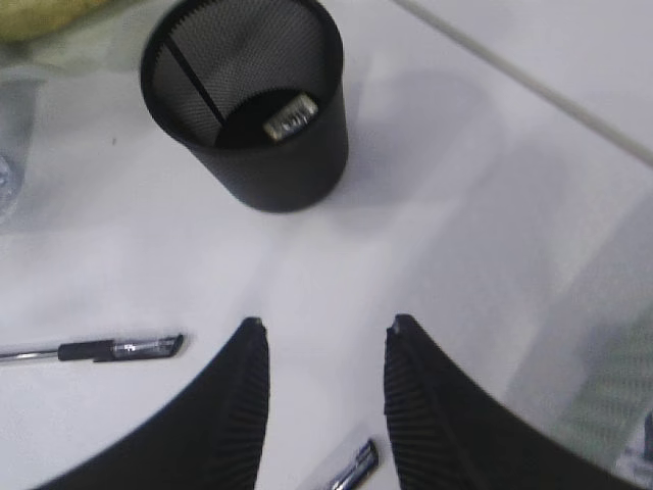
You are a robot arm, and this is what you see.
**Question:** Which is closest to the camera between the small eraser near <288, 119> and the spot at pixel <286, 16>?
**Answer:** The spot at pixel <286, 16>

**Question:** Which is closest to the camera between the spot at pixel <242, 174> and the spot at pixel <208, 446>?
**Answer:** The spot at pixel <208, 446>

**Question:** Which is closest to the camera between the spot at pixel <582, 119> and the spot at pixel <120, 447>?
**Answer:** The spot at pixel <120, 447>

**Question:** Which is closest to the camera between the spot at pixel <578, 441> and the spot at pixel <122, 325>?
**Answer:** The spot at pixel <578, 441>

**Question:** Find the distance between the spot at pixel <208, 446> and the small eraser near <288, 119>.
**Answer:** 24.5 centimetres

